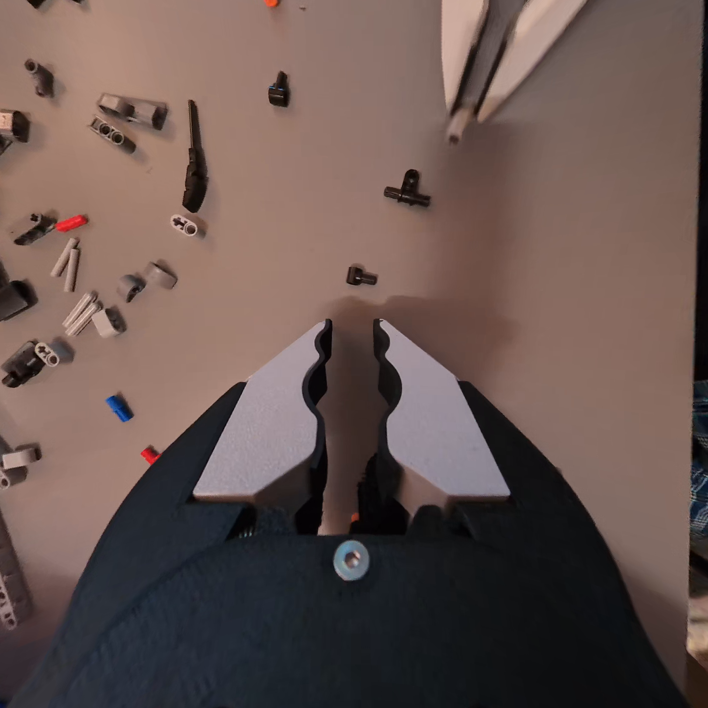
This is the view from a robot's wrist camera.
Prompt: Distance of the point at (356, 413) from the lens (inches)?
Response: 6.4 in or so.

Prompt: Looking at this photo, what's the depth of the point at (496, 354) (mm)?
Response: Estimated at 159 mm.

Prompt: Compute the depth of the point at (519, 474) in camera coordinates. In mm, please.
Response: Looks like 67 mm.

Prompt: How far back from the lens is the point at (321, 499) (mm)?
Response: 164 mm, roughly.

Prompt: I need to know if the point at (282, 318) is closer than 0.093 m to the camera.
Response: No

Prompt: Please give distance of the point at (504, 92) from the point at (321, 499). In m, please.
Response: 0.199 m

